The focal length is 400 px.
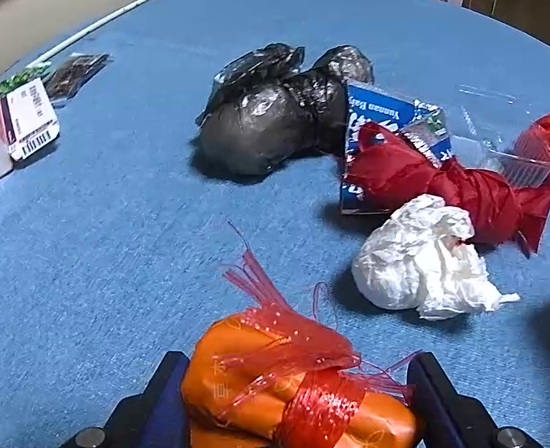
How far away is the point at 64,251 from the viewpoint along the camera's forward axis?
20.3cm

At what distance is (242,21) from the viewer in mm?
446

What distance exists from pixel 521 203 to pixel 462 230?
65mm

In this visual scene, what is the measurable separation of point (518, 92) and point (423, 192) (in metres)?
0.280

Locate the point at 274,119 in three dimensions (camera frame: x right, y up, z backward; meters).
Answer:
(-0.001, 0.058, -0.217)

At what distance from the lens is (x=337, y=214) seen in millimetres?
219

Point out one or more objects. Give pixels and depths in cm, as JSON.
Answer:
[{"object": "crumpled white tissue", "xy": [420, 257], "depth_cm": 15.8}, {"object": "red bag twist", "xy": [447, 186], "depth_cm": 17.4}, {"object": "blue bench", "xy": [87, 225], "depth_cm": 21.6}, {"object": "black bag wad", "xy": [265, 120], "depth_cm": 21.6}]

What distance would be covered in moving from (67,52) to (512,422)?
55.0cm

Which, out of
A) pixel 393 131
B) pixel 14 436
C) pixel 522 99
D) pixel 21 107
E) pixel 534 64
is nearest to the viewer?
pixel 14 436

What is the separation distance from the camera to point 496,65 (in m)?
0.389

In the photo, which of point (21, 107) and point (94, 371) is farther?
point (21, 107)

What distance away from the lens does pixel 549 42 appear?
1880mm

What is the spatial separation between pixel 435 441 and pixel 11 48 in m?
0.599

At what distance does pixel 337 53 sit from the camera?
0.242 m

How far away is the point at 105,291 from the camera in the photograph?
18.5 cm

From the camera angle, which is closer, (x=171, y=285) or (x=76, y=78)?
(x=171, y=285)

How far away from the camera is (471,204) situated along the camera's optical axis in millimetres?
174

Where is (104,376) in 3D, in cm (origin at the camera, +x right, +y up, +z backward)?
(-7.5, -6.5, -15.5)
